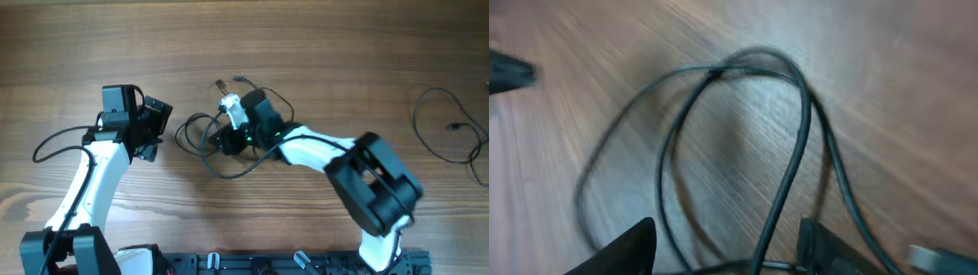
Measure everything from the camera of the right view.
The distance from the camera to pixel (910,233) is 9.5 centimeters.
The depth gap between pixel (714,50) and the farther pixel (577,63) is 8.1 centimeters.
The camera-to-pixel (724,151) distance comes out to 14.2 centimeters.
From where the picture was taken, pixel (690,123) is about 15.9 centimeters away.
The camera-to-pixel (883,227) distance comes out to 9.9 centimeters.
